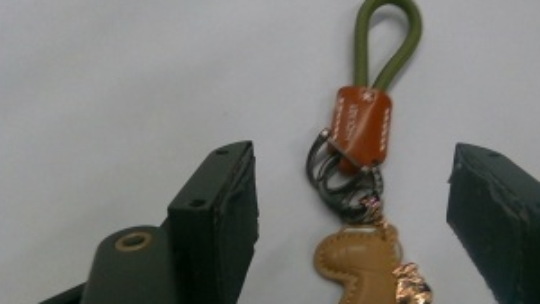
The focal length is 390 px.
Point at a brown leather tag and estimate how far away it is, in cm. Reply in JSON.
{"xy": [362, 105], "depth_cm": 17.0}
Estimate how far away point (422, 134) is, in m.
0.183
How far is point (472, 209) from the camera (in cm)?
9.7
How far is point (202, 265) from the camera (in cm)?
7.7
